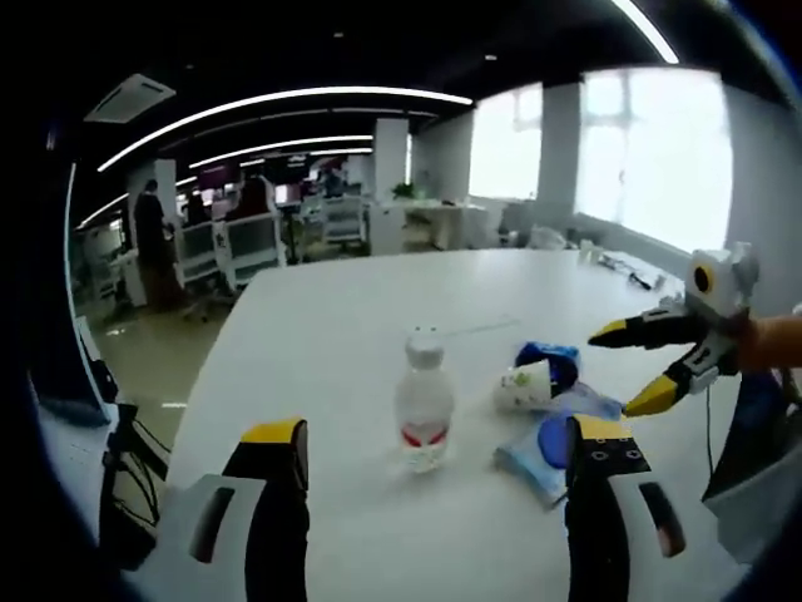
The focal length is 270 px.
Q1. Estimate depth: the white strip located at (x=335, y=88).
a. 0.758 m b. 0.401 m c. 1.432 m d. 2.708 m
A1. d

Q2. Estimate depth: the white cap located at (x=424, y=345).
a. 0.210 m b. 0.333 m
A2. a

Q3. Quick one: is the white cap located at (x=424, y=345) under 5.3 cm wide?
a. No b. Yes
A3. b

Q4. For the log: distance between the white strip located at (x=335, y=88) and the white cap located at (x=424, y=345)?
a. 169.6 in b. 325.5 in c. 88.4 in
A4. a

